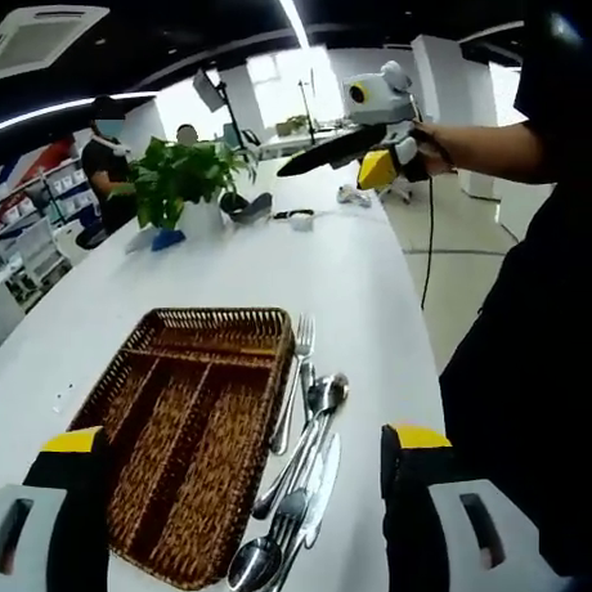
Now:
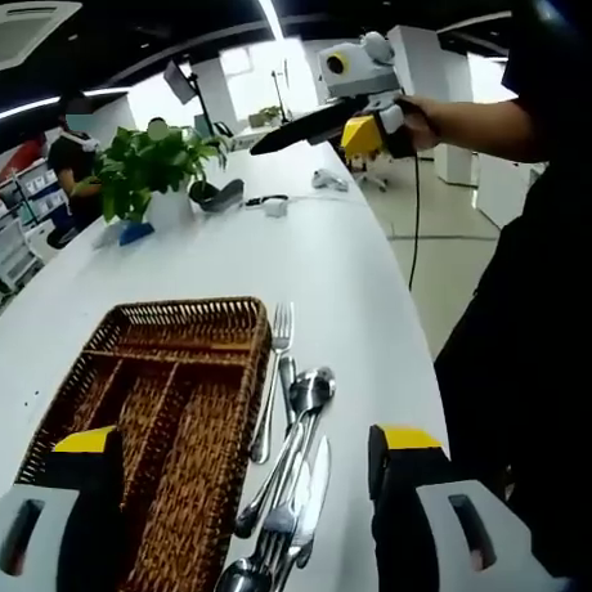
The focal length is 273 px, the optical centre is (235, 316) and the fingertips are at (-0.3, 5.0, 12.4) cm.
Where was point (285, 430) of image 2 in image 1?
[302, 426]
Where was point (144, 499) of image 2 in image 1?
[174, 483]
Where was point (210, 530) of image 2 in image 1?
[232, 508]
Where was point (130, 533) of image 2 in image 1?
[158, 513]
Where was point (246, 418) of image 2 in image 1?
[269, 414]
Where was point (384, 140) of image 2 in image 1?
[398, 171]
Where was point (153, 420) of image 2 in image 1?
[187, 412]
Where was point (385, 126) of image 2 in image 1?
[399, 159]
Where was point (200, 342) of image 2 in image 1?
[230, 346]
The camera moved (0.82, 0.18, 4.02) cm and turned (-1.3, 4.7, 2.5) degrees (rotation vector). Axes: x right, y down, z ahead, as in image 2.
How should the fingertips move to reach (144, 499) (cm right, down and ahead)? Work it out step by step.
In image 1: (174, 483)
Lens distortion: too large to triangulate
Estimated depth ≈ 20.9 cm
Right of the camera ≈ -8.8 cm
Down from the camera ≈ 17.8 cm
From the fingertips = (right, down, depth) - fingertips = (-8.8, 17.8, 20.9) - (-0.3, 5.0, 12.4) = (-8.5, 12.8, 8.5) cm
Between the fingers? no
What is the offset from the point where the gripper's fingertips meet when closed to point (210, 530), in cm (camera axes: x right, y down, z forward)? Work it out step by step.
In image 1: (232, 508)
Lens distortion: too large to triangulate
Estimated depth ≈ 15.3 cm
Right of the camera ≈ -1.8 cm
Down from the camera ≈ 15.7 cm
From the fingertips = (right, down, depth) - fingertips = (-1.8, 15.7, 15.3) - (-0.3, 5.0, 12.4) = (-1.5, 10.7, 2.9) cm
Between the fingers? no
